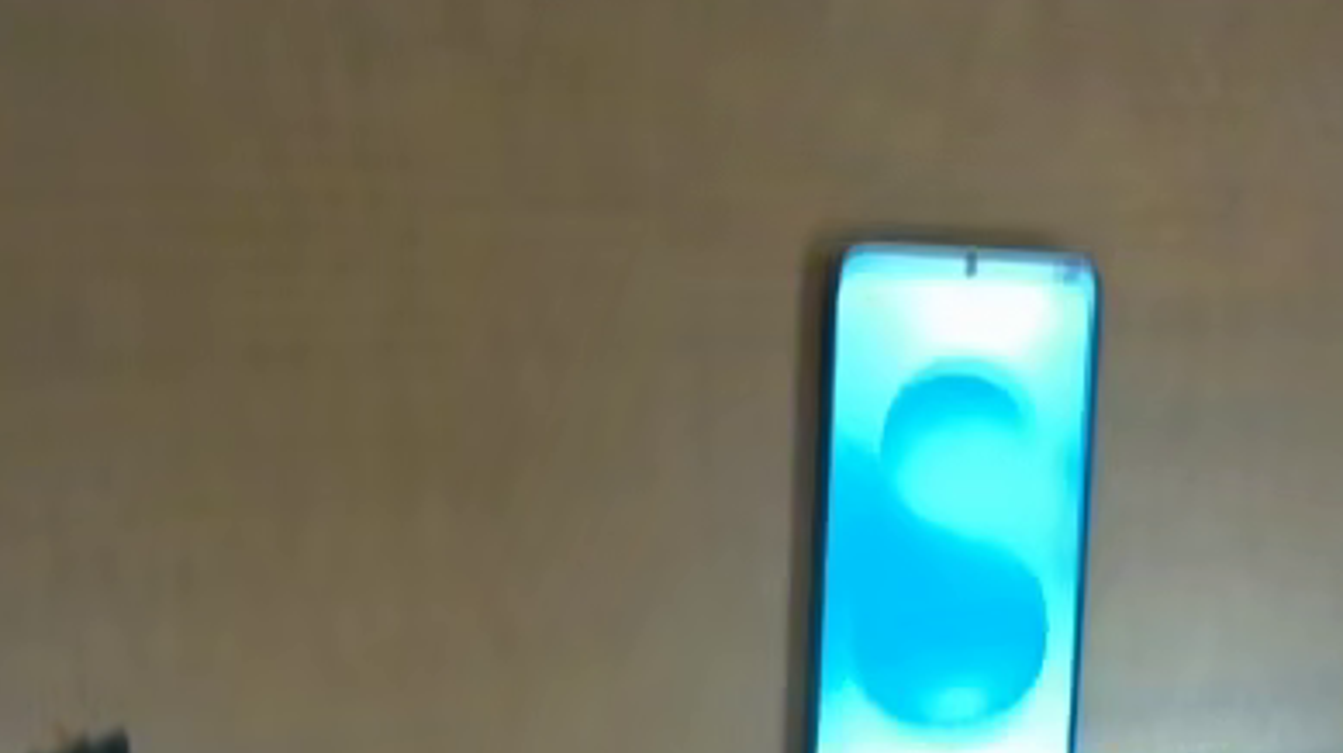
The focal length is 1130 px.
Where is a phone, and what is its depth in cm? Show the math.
Position in the image: (964, 322)
Opposite edges: (819, 543), (1081, 556)
Apparent span = √((1081 - 819)² + (556 - 543)²) = 262 px
True span ≈ 7.3 cm
Distance from the camera = focal length × true span / apparent span = 1130 × 7.3 / 262 = 31.5 cm
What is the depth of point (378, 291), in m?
0.284
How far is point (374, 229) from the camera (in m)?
0.283
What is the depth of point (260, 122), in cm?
27.8
